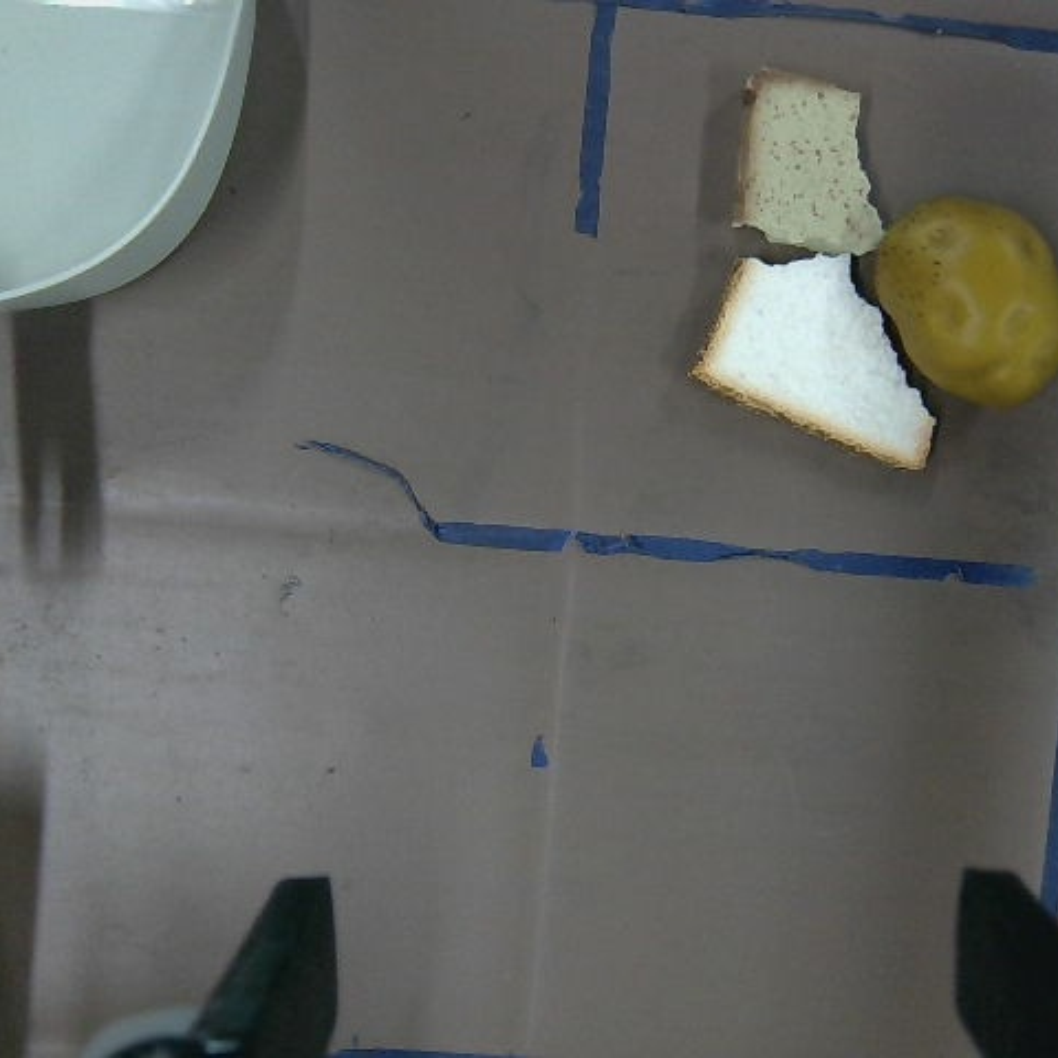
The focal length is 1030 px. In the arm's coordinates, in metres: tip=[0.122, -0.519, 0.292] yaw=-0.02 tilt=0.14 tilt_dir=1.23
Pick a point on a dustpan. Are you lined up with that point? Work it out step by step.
Dustpan: at (45, 137)
Spot straight below the gripper: (567, 675)
Gap right in the image ≈ -0.219 m
Gap up in the image ≈ 0.236 m
Image right, in the arm's axes = (cos(yaw), sin(yaw)) = (cos(-0.02), sin(-0.02)) = (1.000, -0.020)
Image up, in the arm's axes = (-sin(yaw), cos(yaw)) = (0.020, 1.000)
Move = gap right × image right + gap up × image up = -0.219 × (1.000, -0.020) + 0.236 × (0.020, 1.000) = (-0.214, 0.240) m
New position = tip + move = (0.122, -0.519) + (-0.214, 0.240) = (-0.092, -0.279) m
Distance to move = √((-0.214)² + 0.240²) = 0.322 m
Lined up (within 0.02 m)? 0.322 ≥ 0.02, so no
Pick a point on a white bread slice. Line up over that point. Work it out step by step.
White bread slice: at (799, 351)
Spot straight below the gripper: (567, 675)
Gap right in the image ≈ 0.101 m
Gap up in the image ≈ 0.138 m
Image right, in the arm's axes = (cos(yaw), sin(yaw)) = (cos(-0.02), sin(-0.02)) = (1.000, -0.020)
Image up, in the arm's axes = (-sin(yaw), cos(yaw)) = (0.020, 1.000)
Move = gap right × image right + gap up × image up = 0.101 × (1.000, -0.020) + 0.138 × (0.020, 1.000) = (0.104, 0.136) m
New position = tip + move = (0.122, -0.519) + (0.104, 0.136) = (0.226, -0.383) m
Distance to move = √(0.104² + 0.136²) = 0.171 m
Lined up to begin with (within 0.02 m)? 0.171 ≥ 0.02, so no
